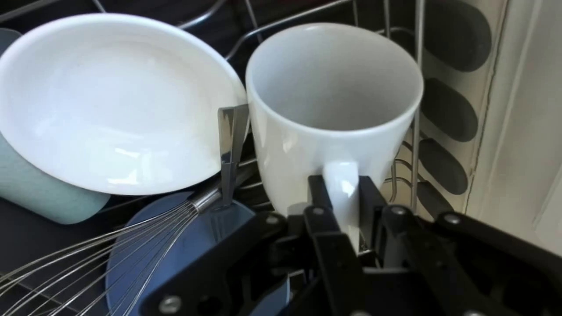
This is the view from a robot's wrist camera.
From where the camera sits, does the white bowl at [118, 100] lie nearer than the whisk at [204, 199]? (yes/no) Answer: Yes
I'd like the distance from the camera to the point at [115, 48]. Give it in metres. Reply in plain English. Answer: About 0.177 m.
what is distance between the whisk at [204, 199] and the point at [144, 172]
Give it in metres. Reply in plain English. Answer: It's about 0.053 m.
